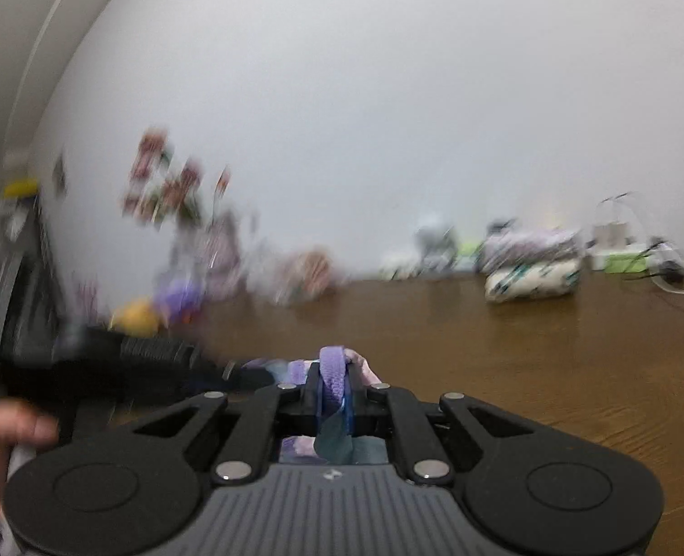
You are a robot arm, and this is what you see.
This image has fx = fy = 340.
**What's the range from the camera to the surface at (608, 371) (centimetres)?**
22.3cm.

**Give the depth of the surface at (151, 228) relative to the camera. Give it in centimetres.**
132.7cm.

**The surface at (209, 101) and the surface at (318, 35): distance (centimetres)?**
44.6cm.

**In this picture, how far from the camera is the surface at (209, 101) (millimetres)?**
955mm.

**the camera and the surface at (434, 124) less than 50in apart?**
Yep.

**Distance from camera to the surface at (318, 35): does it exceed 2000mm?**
Nope.

